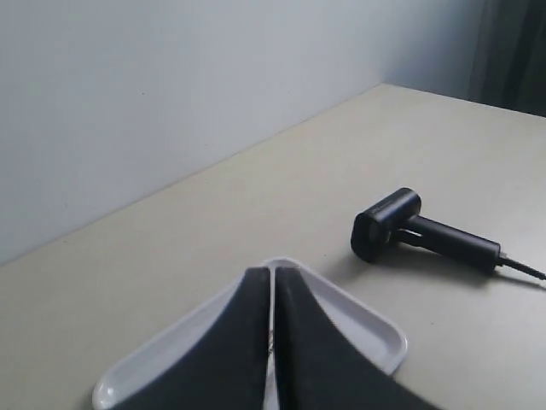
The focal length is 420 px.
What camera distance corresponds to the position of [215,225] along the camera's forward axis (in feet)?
2.015

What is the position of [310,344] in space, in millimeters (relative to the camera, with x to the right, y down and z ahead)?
(7, 29, 78)

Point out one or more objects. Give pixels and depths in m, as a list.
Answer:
- scanner (400, 228): 0.519 m
- tray (375, 329): 0.431 m

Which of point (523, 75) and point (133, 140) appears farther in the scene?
point (523, 75)

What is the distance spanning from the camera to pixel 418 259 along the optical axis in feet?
1.688

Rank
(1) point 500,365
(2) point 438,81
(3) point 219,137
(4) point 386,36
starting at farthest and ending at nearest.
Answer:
1. (2) point 438,81
2. (4) point 386,36
3. (3) point 219,137
4. (1) point 500,365

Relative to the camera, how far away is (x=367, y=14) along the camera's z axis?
36.54 inches

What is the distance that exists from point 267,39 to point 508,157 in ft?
1.505

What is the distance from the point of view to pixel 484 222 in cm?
56.3

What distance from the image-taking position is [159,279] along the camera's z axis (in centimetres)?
52.7

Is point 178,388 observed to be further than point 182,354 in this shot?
No

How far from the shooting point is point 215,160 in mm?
777

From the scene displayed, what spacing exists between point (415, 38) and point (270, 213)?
2.397 ft

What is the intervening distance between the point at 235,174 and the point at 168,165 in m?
0.116

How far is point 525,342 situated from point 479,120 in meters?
0.534

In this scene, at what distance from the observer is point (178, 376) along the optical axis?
0.217ft

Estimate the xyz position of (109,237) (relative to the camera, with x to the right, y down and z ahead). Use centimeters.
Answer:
(-23.5, 7.5, 61.2)

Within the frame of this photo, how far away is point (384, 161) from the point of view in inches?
28.59
